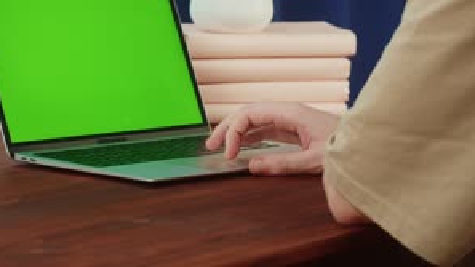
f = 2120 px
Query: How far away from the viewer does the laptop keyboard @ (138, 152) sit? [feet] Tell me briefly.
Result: Depth: 7 ft.
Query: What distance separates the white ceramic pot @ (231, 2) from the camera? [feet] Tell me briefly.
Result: Looks like 8 ft.
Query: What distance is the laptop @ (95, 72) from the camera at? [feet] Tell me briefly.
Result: Approximately 7 ft.
